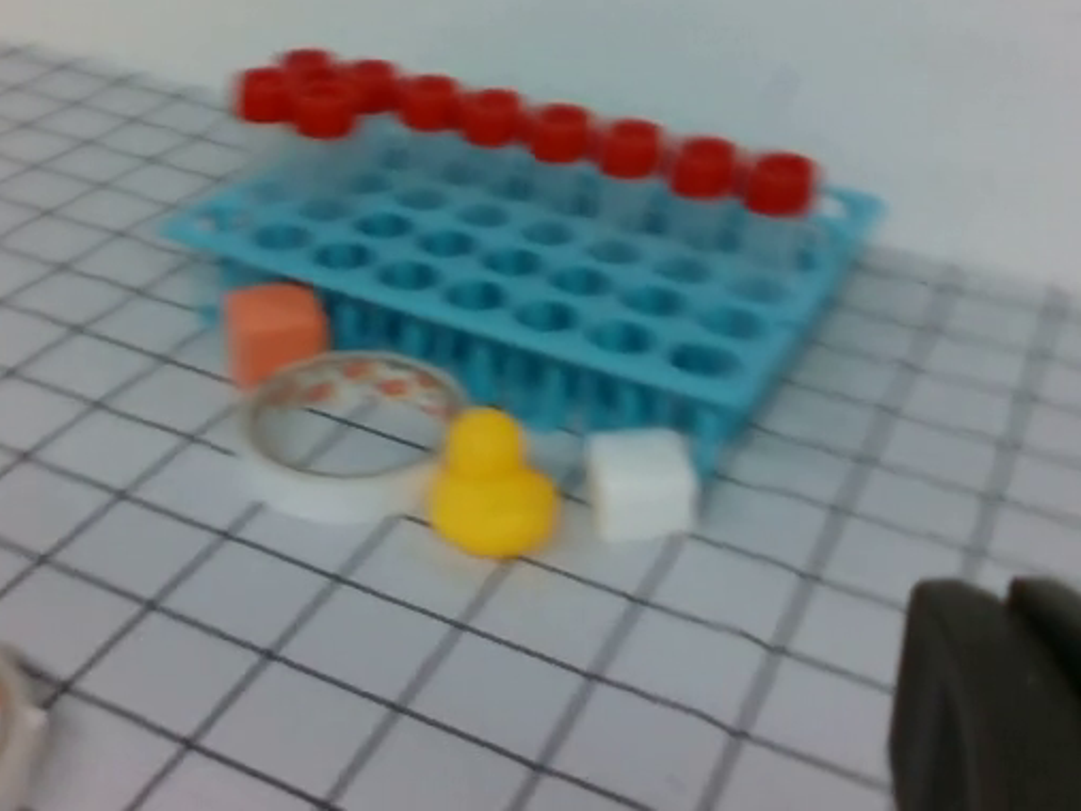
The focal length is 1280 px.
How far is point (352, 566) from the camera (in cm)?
42.7
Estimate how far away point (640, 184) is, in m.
0.49
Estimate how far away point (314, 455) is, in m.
0.47
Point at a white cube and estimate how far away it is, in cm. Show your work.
Location: (642, 481)
Edges: (637, 429), (647, 538)
Apparent span = √((647 − 637)² + (538 − 429)²) = 109 px
Real span ≈ 3.7 cm
Depth = focal length × real span ÷ apparent span = 1280 × 3.7 ÷ 109 = 43.4 cm
